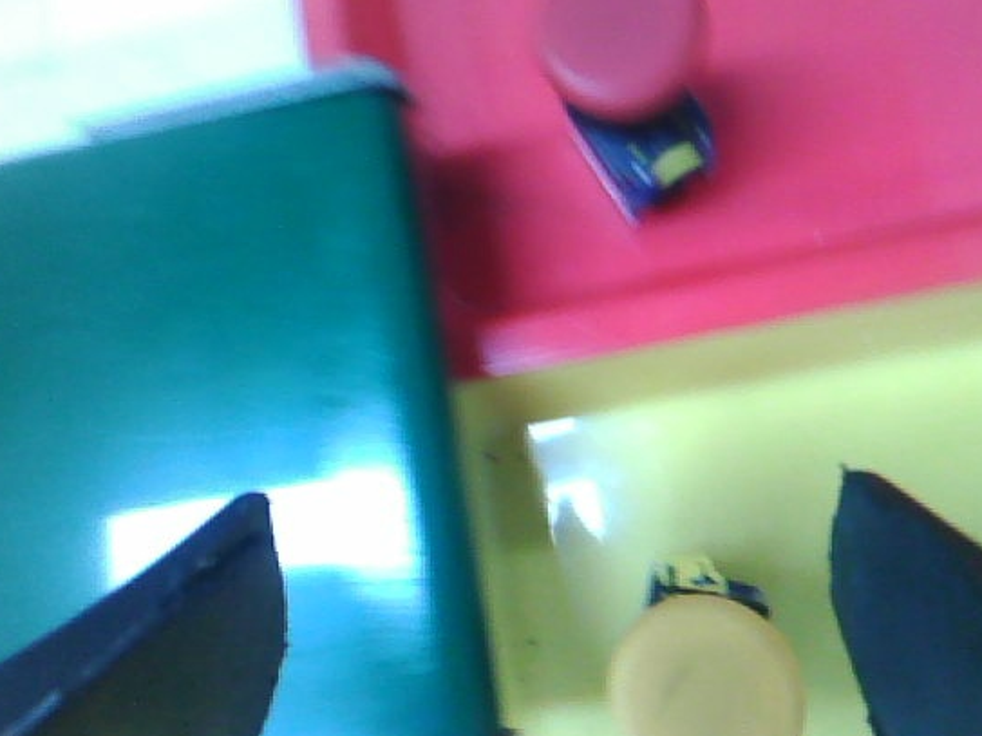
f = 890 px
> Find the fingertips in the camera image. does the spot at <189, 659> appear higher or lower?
The spot at <189, 659> is lower in the camera image.
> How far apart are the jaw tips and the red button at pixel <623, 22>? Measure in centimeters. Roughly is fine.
The separation between the fingertips and the red button at pixel <623, 22> measures 12 centimeters.
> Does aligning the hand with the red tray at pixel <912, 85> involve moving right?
yep
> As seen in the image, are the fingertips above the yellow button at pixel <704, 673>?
Yep.
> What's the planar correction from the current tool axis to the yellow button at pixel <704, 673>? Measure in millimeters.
The sideways and vertical offset from the gripper's axis to the yellow button at pixel <704, 673> is 27 millimeters right and 56 millimeters down.
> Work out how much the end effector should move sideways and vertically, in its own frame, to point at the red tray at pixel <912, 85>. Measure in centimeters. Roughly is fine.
Aligning the claw with the red tray at pixel <912, 85> in the end effector's frame takes 10 centimeters right and 4 centimeters up.
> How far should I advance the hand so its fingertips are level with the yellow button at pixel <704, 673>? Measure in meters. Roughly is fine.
To be level with the yellow button at pixel <704, 673>, the gripper must still advance 0.04 meters.
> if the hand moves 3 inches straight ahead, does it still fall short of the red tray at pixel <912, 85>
yep
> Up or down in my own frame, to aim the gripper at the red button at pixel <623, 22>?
To aim directly at the red button at pixel <623, 22>, the end effector must shift, in its own frame, up.
